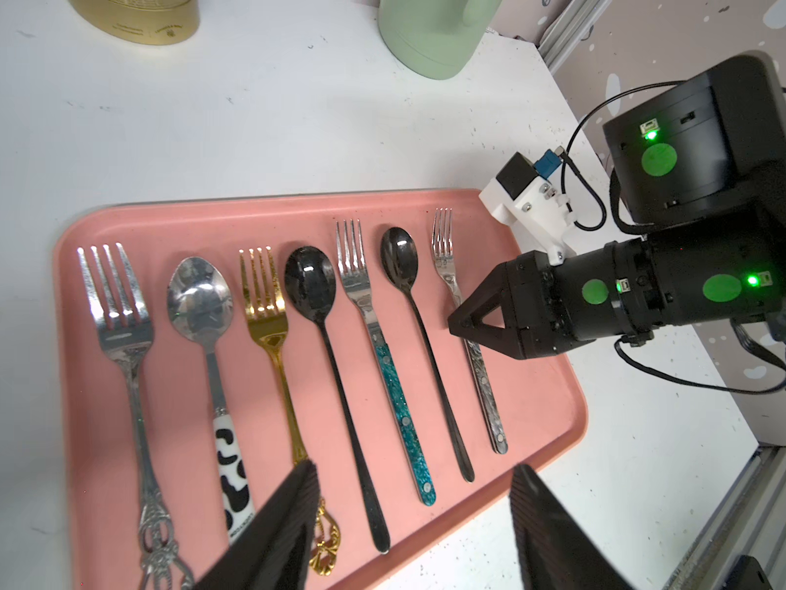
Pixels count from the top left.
Along the image's vertical axis, the fork @ x=126, y=333 is displaced from the pink tray @ x=165, y=232 in this direction: down.
Answer: to be horizontally centred in the photo, the pink tray @ x=165, y=232 moves right.
Moving the pink tray @ x=165, y=232 over to the dark spoon @ x=310, y=285 requires a horizontal shift in the frame to the right.
Since the fork @ x=126, y=333 won't move, the dark spoon @ x=310, y=285 must go to the left in the image to meet it.
